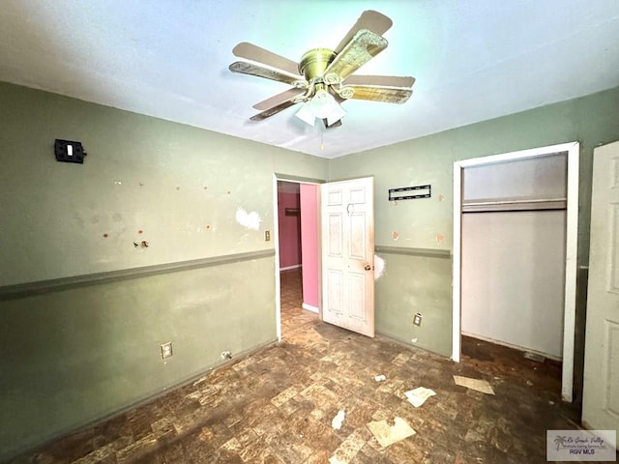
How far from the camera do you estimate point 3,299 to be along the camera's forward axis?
1.46 m

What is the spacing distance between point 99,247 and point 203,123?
4.34 feet

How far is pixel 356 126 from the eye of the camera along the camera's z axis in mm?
2270

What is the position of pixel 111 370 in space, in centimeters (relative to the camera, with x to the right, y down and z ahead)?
(-152, 107, 184)

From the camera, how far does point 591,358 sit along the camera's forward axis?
1639 mm

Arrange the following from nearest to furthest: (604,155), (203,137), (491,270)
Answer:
(604,155)
(203,137)
(491,270)

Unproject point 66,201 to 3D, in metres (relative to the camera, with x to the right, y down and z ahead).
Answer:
(-1.68, -0.21, 1.65)

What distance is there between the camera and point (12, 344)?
1.50m

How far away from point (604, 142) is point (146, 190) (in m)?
3.48

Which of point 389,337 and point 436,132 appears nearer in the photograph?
point 436,132

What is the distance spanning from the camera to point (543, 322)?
2.49m

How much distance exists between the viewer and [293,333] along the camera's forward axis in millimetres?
3145

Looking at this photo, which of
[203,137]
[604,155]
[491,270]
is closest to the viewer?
[604,155]

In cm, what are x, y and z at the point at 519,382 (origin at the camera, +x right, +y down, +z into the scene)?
(188, 134, 213)

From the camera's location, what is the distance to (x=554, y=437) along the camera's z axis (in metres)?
1.59

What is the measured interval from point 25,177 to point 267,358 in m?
2.43

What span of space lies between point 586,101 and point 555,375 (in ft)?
7.65

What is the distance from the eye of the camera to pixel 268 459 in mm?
1486

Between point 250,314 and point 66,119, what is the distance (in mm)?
2244

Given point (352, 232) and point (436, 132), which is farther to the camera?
point (352, 232)

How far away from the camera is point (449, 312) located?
8.09 feet

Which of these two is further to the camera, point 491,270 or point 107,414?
point 491,270

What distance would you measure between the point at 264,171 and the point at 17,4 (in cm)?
193
